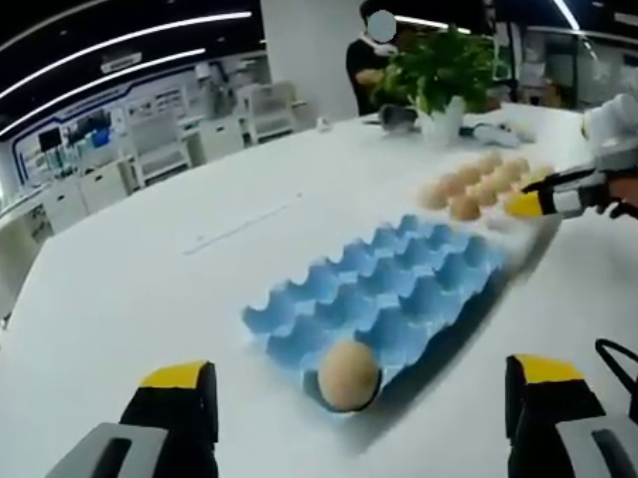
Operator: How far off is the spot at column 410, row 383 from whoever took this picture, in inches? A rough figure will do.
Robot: 8 in
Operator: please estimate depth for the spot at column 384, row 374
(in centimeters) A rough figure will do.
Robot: 18 cm
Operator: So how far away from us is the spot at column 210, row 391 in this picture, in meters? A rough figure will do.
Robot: 0.09 m
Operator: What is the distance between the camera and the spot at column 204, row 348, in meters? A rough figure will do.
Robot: 0.27 m
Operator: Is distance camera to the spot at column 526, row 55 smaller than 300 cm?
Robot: no
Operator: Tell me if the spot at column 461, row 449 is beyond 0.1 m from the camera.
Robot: yes
